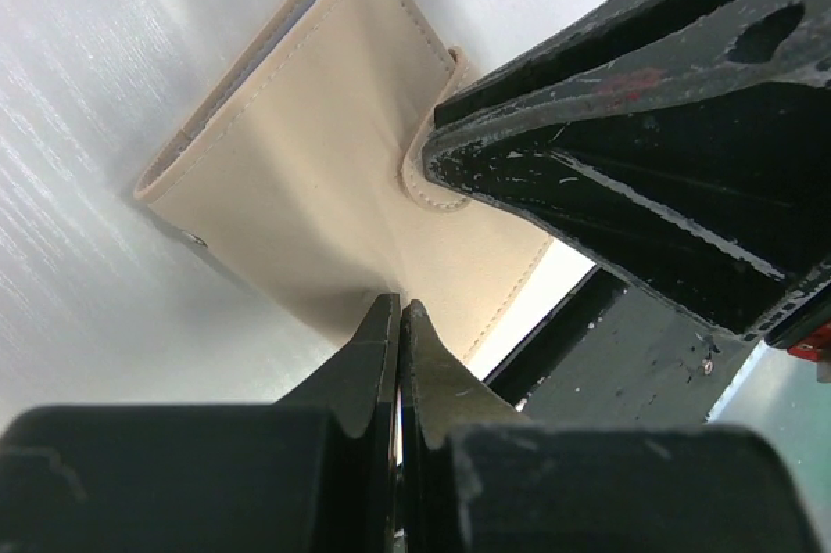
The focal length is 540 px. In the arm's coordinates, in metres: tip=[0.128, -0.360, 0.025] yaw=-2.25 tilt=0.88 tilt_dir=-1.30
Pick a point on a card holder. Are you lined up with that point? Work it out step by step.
Card holder: pixel (293, 169)
Going straight down, the gripper lands at: (371, 300)
Offset right in the picture ~ -0.029 m
Offset up in the picture ~ 0.041 m
Picture right, in the arm's axes = (cos(yaw), sin(yaw)) = (cos(-2.25), sin(-2.25)) = (-0.628, -0.778)
Picture up, in the arm's axes = (-sin(yaw), cos(yaw)) = (0.778, -0.628)
Move = offset right * picture right + offset up * picture up = -0.029 * (-0.628, -0.778) + 0.041 * (0.778, -0.628) = (0.050, -0.003) m
Goal = tip + move = (0.128, -0.360) + (0.050, -0.003) = (0.178, -0.363) m
Distance to move = sqrt(0.050**2 + (-0.003)**2) = 0.050 m
Lined up (within 0.02 m)? 0.050 >= 0.02, so no
